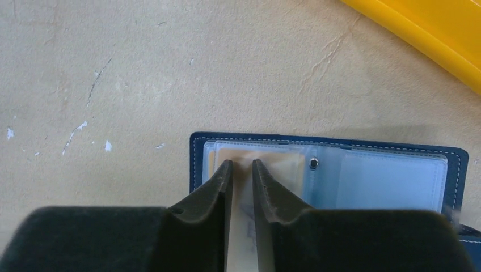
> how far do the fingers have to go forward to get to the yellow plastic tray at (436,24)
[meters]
roughly 0.023 m
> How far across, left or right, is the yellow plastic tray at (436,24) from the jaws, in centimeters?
right by 8.4 cm
